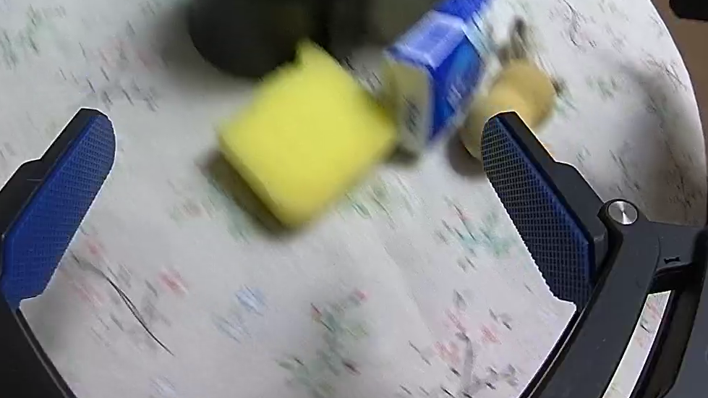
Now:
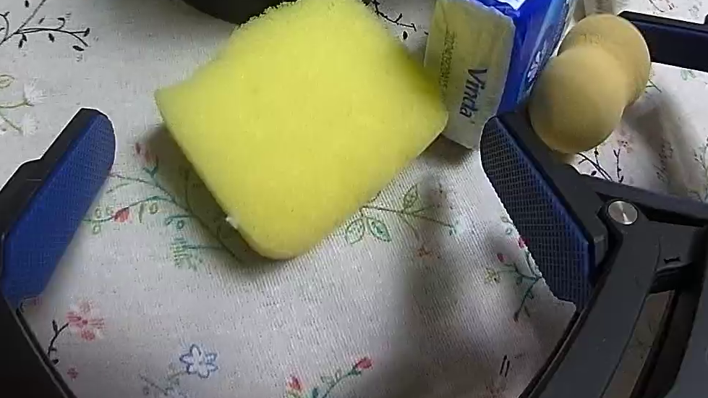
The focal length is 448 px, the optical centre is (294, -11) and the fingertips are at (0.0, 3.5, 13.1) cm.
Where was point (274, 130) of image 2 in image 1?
[290, 149]
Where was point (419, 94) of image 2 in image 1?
[378, 120]
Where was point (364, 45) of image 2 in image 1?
[341, 90]
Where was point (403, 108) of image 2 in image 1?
[369, 130]
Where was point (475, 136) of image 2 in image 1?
[419, 145]
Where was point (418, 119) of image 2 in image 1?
[379, 136]
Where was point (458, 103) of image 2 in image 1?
[404, 124]
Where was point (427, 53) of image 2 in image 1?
[382, 92]
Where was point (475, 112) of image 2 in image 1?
[417, 130]
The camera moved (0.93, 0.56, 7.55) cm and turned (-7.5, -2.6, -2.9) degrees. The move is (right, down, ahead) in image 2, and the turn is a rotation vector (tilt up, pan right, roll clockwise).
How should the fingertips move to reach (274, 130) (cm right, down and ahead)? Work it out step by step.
Same point in image 1: (290, 149)
Lens distortion: too large to triangulate
Estimated depth ≈ 10.5 cm
Right of the camera = (x - centre x) × depth / focal length = (274 - 294) × 10.5 / 448 = -0.5 cm
Down from the camera = (y - centre y) × depth / focal length = (130 - (-11)) × 10.5 / 448 = 3.3 cm
Offset = (right, down, depth) - fingertips = (-0.5, 3.3, 10.5) - (0.0, 3.5, 13.1) = (-0.5, -0.2, -2.6) cm
Between the fingers? yes
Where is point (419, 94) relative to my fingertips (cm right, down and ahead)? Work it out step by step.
Same point in image 1: (378, 120)
Lens distortion: too large to triangulate
Estimated depth ≈ 11.8 cm
Right of the camera ≈ 3.5 cm
Down from the camera ≈ 2.9 cm
Offset = (right, down, depth) - fingertips = (3.5, 2.9, 11.8) - (0.0, 3.5, 13.1) = (3.5, -0.6, -1.3) cm
Between the fingers? maybe
